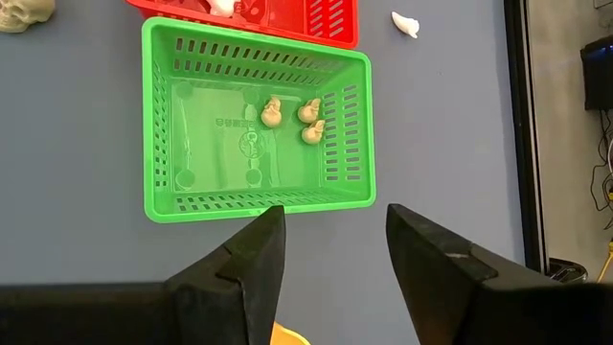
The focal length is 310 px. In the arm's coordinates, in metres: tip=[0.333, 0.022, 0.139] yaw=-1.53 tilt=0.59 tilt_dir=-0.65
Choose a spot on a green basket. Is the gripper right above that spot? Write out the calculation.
Green basket: at (154, 115)
Going straight down, the gripper lands at: (242, 212)
Offset right in the image ≈ -0.063 m
Offset up in the image ≈ 0.057 m
Image right, in the arm's axes = (cos(yaw), sin(yaw)) = (cos(-1.53), sin(-1.53)) = (0.041, -0.999)
Image up, in the arm's axes = (-sin(yaw), cos(yaw)) = (0.999, 0.041)
Move = offset right × image right + offset up × image up = -0.063 × (0.041, -0.999) + 0.057 × (0.999, 0.041) = (0.054, 0.065) m
Target = tip + move = (0.333, 0.022) + (0.054, 0.065) = (0.387, 0.087) m
Distance to move = √(0.054² + 0.065²) = 0.085 m
Lined up (within 0.02 m)? 0.085 ≥ 0.02, so no
